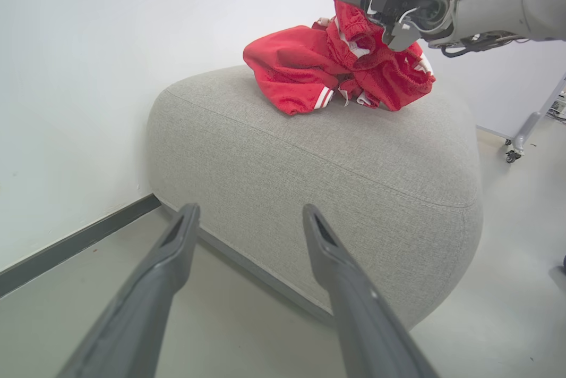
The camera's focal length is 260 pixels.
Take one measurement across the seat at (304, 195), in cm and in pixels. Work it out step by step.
True size: about 54.1 cm
Opposite edges: (148, 182), (482, 211)
Apparent size = sqrt((482 - 148)^2 + (211 - 182)^2) = 335 px
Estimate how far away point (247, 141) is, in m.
0.374
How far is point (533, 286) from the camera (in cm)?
64.2
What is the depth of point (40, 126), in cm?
39.3
